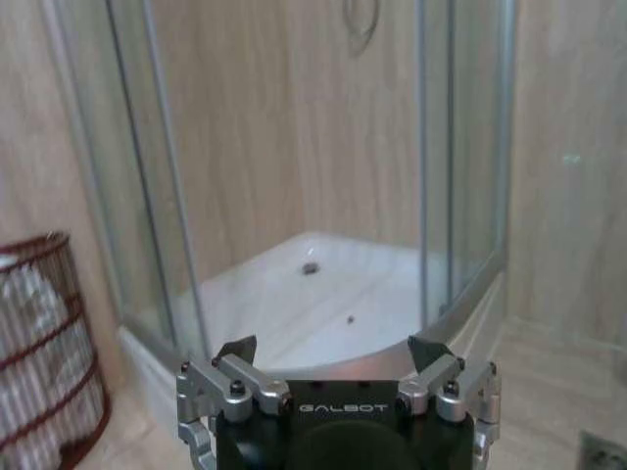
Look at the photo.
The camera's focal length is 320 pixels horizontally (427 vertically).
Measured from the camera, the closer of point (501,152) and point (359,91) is point (501,152).
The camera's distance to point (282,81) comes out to 1.322 meters.
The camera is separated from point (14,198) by 0.765 meters.
